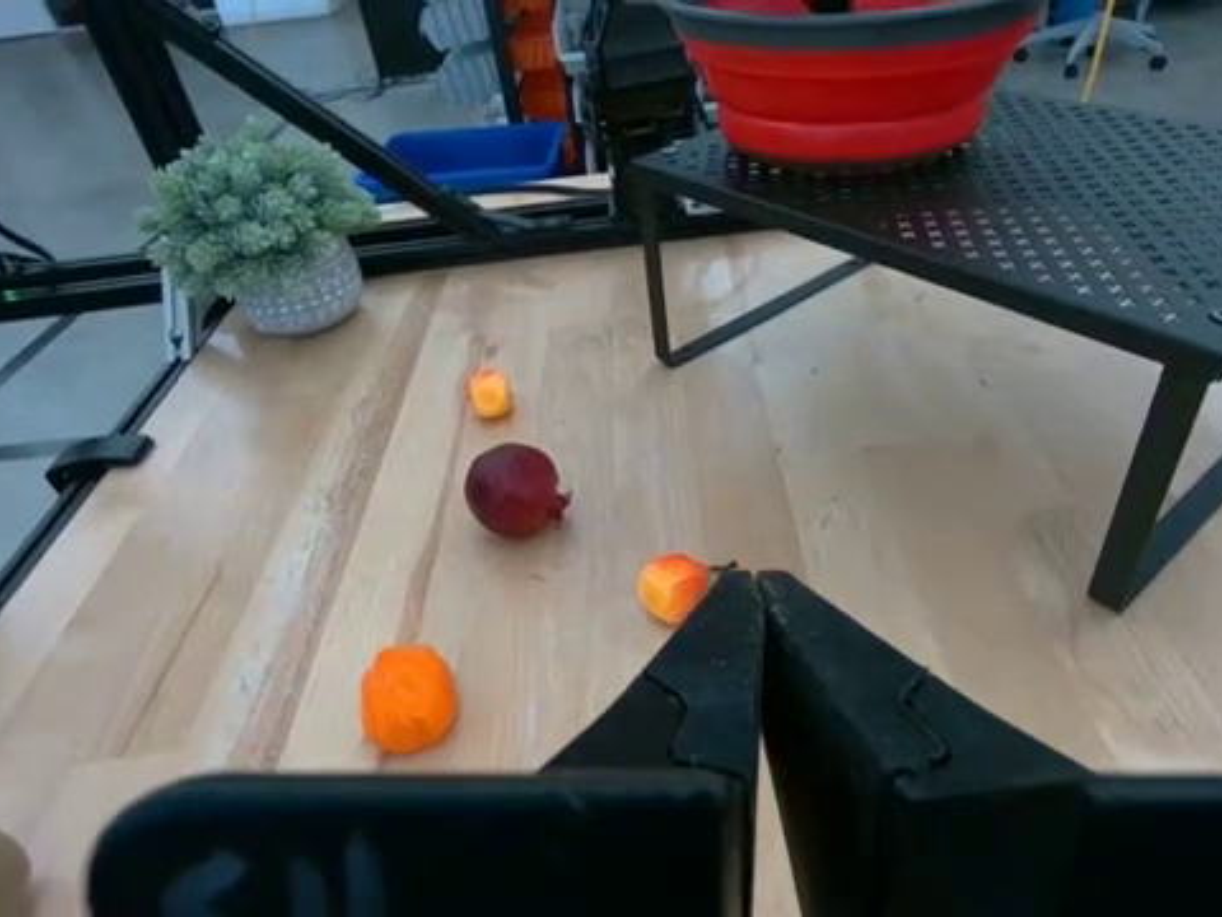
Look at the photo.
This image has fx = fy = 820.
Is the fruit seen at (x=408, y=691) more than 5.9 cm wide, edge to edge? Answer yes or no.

No.

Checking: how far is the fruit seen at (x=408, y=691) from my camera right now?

It's 33.1 cm away.

